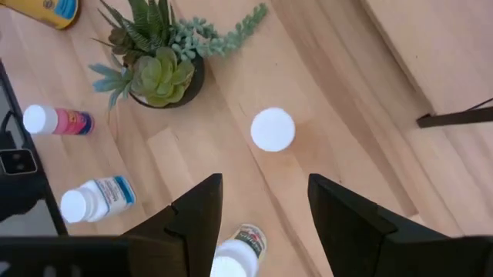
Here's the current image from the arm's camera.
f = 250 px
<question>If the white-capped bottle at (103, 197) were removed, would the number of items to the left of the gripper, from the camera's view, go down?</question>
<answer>yes</answer>
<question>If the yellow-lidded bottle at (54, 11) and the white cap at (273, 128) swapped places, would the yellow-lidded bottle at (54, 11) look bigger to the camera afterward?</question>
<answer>yes</answer>
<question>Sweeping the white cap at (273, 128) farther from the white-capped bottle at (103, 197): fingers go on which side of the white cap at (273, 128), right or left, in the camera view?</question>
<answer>left</answer>
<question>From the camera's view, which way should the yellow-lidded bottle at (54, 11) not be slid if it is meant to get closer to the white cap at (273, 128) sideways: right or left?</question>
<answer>left</answer>
